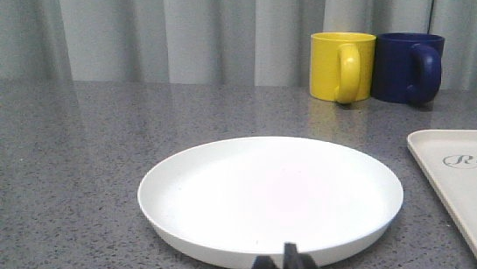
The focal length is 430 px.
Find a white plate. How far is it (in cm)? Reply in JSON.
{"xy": [226, 201], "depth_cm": 32.2}
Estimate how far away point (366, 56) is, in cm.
56.1
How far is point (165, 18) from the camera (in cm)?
64.0
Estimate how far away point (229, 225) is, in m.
0.29
